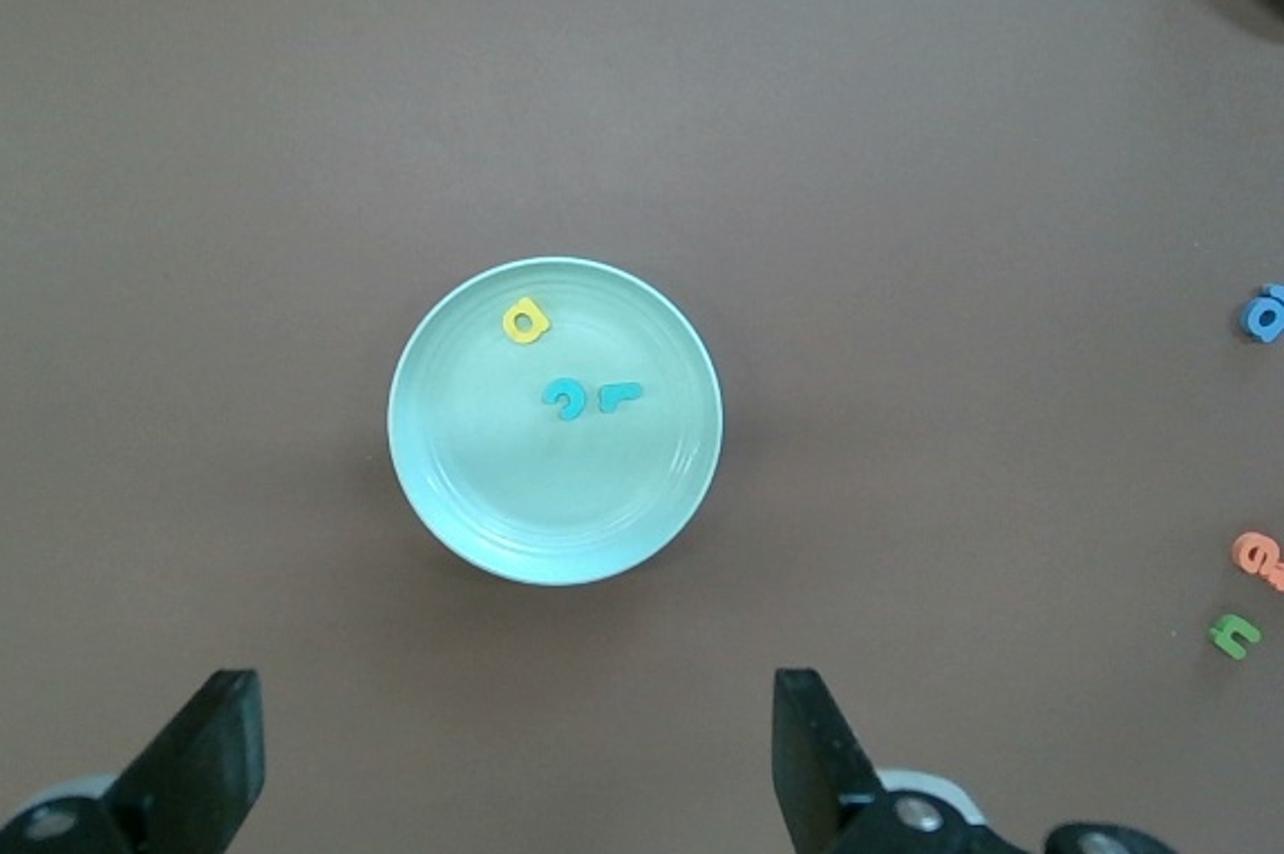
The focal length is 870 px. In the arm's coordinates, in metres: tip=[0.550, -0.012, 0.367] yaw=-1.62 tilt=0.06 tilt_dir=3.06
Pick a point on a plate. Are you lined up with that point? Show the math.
Plate: at (555, 396)
Going straight down, the gripper lands at: (559, 375)
Offset right in the image ≈ -0.002 m
Offset up in the image ≈ -0.012 m
Image right, in the arm's axes = (cos(yaw), sin(yaw)) = (cos(-1.62), sin(-1.62)) = (-0.049, -0.999)
Image up, in the arm's axes = (-sin(yaw), cos(yaw)) = (0.999, -0.049)
Move = offset right × image right + offset up × image up = -0.002 × (-0.049, -0.999) + (-0.012) × (0.999, -0.049) = (-0.012, 0.003) m
Target = tip + move = (0.550, -0.012) + (-0.012, 0.003) = (0.538, -0.009) m
Length of the move = √((-0.012)² + 0.003²) = 0.012 m
Lined up (within 0.02 m)? 0.012 < 0.02, so yes
